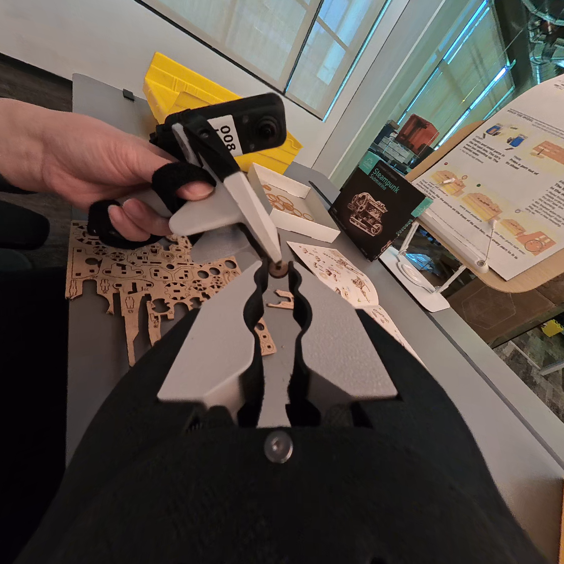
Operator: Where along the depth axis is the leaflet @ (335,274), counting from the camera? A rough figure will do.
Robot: Around 0.40 m
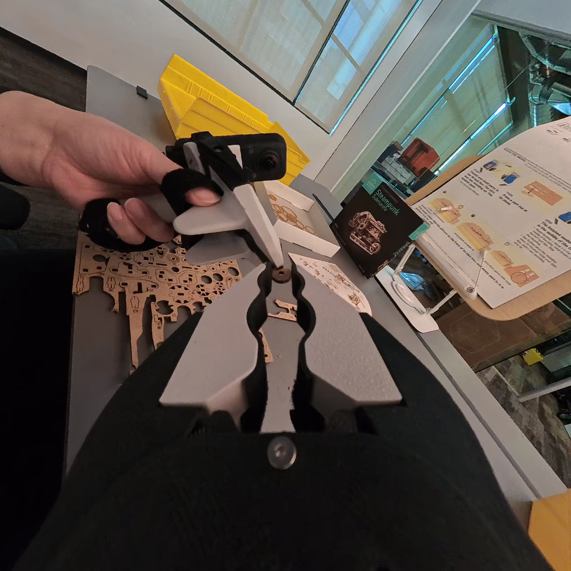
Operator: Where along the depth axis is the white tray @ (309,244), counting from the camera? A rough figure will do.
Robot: Around 0.49 m
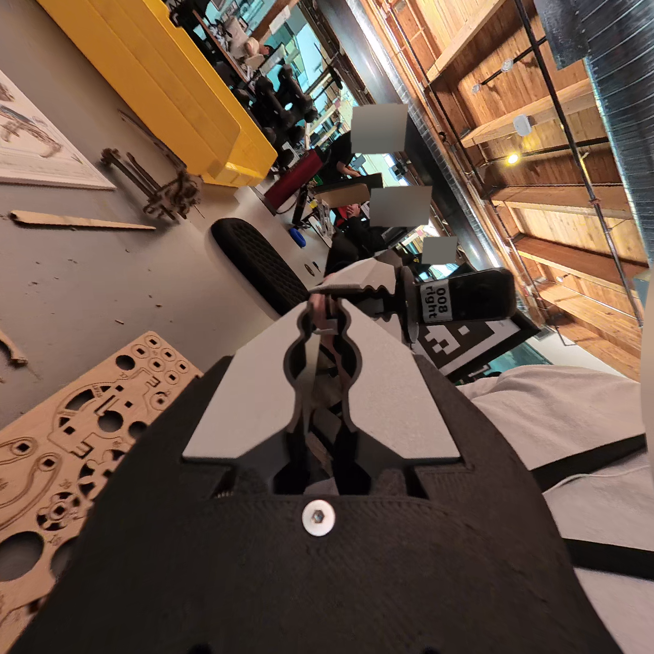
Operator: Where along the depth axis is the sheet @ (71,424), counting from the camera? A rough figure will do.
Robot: Around 0.12 m
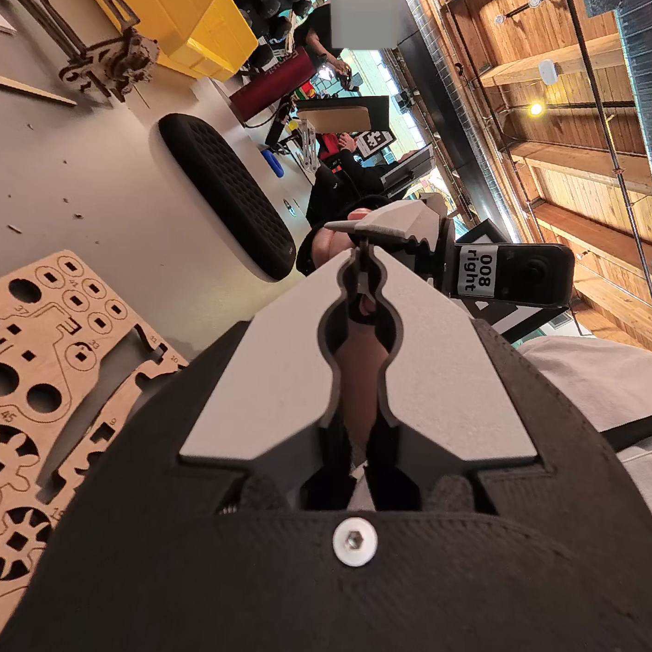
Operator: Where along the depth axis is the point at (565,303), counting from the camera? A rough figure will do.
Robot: Around 0.23 m
